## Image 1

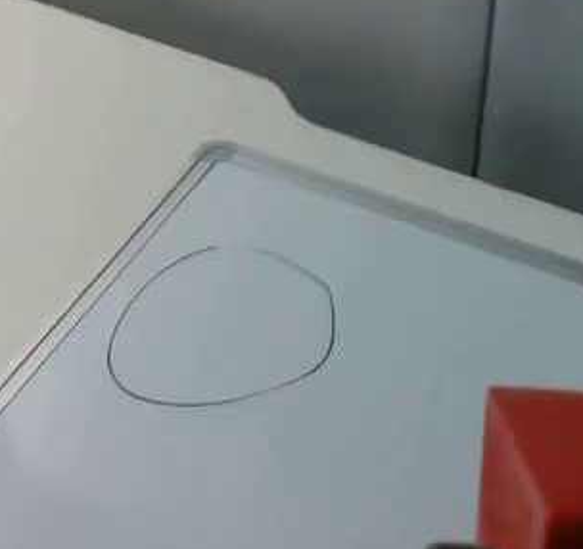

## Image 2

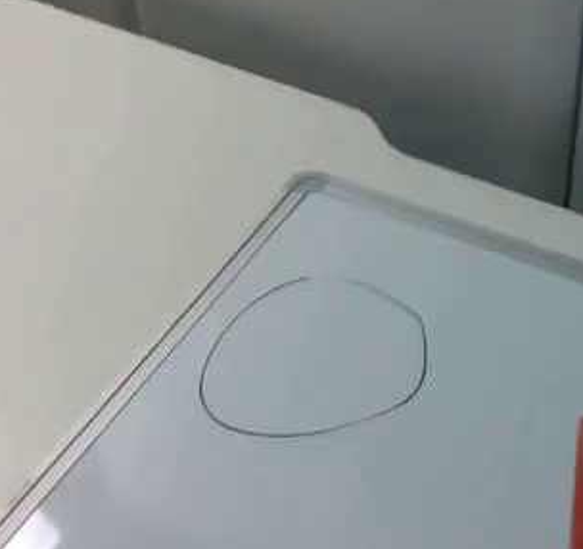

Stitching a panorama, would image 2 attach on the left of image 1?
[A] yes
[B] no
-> [A] yes
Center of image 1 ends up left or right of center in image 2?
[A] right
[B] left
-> [A] right
